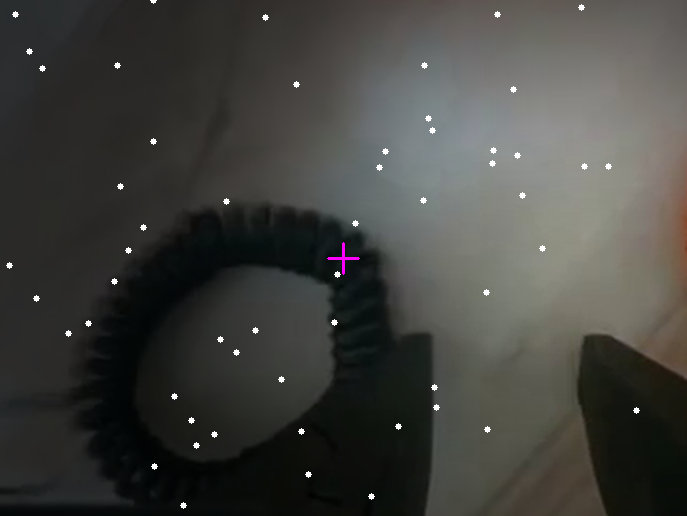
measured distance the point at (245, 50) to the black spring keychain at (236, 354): 49mm.
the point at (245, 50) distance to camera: 113mm.
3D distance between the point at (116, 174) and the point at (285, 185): 28mm.
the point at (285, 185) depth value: 112mm.
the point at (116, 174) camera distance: 119mm.
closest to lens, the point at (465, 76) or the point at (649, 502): The point at (649, 502).
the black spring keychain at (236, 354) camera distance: 116mm.
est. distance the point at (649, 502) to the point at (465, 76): 66mm.
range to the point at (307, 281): 112mm.
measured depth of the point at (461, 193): 106mm.
